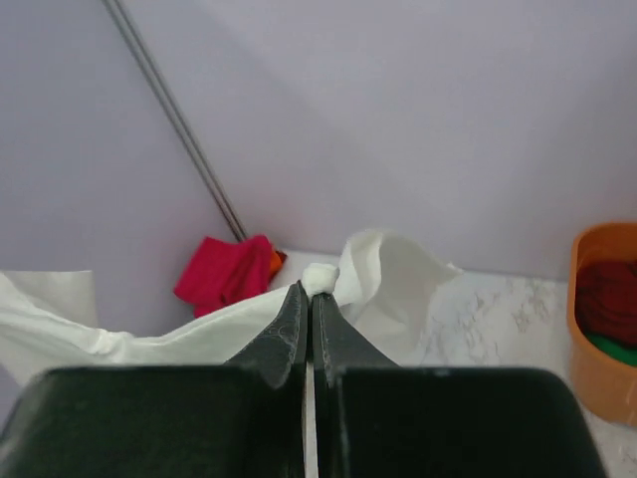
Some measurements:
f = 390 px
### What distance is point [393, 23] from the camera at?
around 589 mm

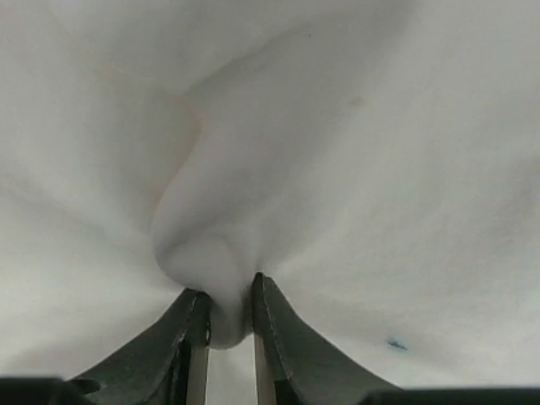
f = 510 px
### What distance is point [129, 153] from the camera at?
around 138 mm

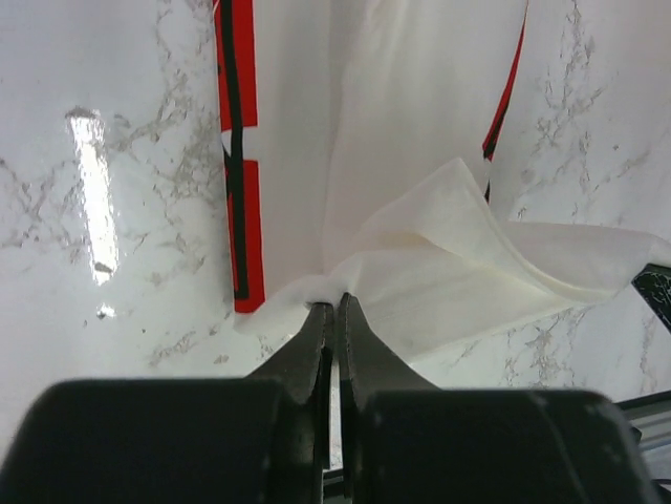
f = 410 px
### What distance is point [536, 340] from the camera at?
around 419 mm

